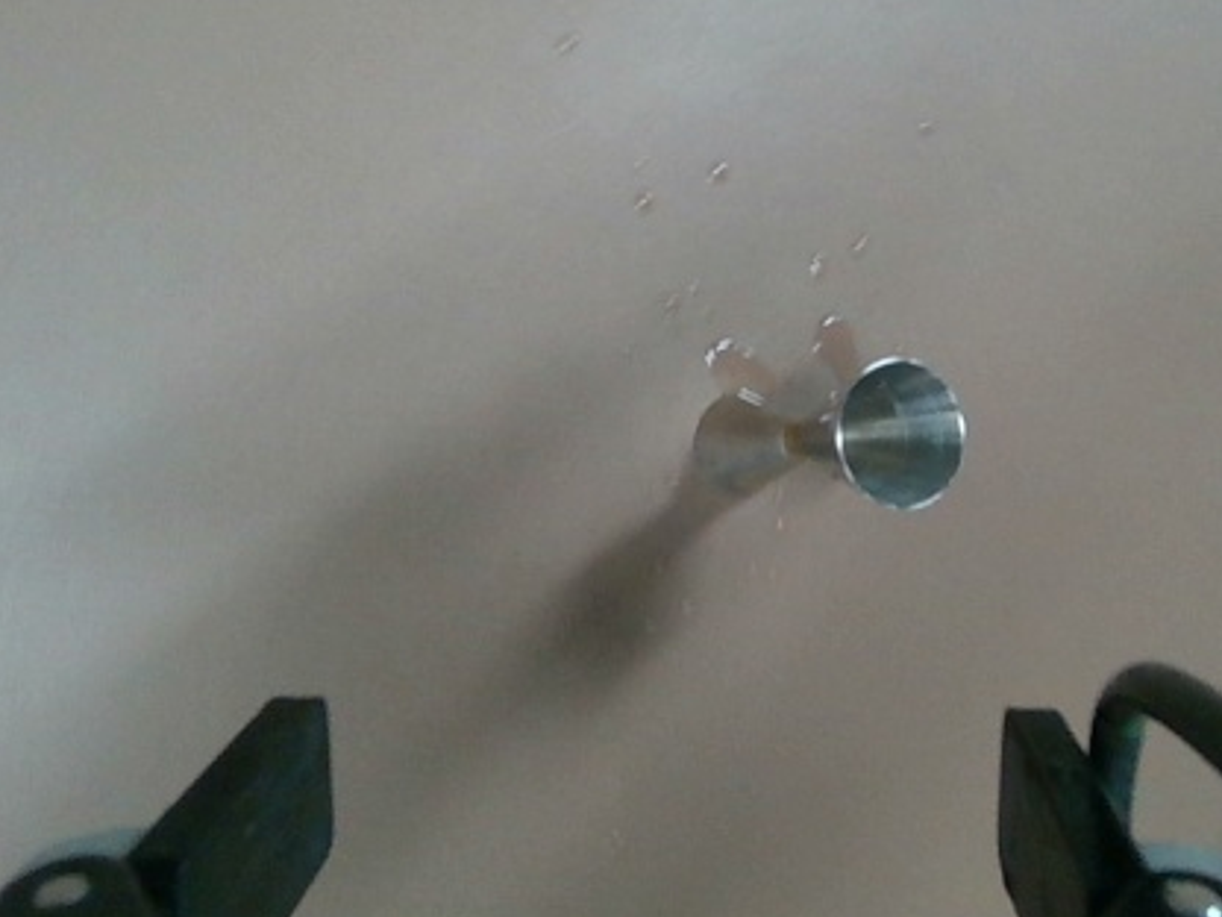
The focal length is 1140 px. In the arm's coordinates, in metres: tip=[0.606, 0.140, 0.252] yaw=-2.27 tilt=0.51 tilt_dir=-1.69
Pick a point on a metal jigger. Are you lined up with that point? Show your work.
Metal jigger: at (882, 424)
Going straight down, the gripper lands at: (391, 640)
Offset right in the image ≈ 0.141 m
Offset up in the image ≈ 0.070 m
Image right, in the arm's axes = (cos(yaw), sin(yaw)) = (cos(-2.27), sin(-2.27)) = (-0.644, -0.765)
Image up, in the arm's axes = (-sin(yaw), cos(yaw)) = (0.765, -0.644)
Move = offset right × image right + offset up × image up = 0.141 × (-0.644, -0.765) + 0.070 × (0.765, -0.644) = (-0.037, -0.153) m
New position = tip + move = (0.606, 0.140) + (-0.037, -0.153) = (0.569, -0.013) m
Distance to move = √((-0.037)² + (-0.153)²) = 0.157 m
Lined up (within 0.02 m)? 0.157 ≥ 0.02, so no
